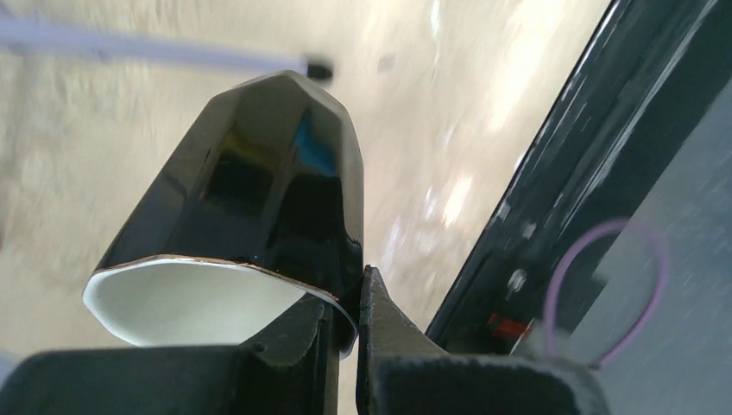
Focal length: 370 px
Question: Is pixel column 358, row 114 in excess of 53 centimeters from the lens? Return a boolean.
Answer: False

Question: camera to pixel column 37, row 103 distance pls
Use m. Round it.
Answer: Measured from the camera, pixel column 37, row 103 is 0.32 meters away.

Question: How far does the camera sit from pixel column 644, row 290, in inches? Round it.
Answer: Relative to the camera, pixel column 644, row 290 sits at a depth of 14 inches.

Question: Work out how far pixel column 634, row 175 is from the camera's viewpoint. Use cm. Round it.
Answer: The estimated depth of pixel column 634, row 175 from the camera is 31 centimeters.

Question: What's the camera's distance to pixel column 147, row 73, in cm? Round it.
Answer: Measured from the camera, pixel column 147, row 73 is 31 centimeters away.

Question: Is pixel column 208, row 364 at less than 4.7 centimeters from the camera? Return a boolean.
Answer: True

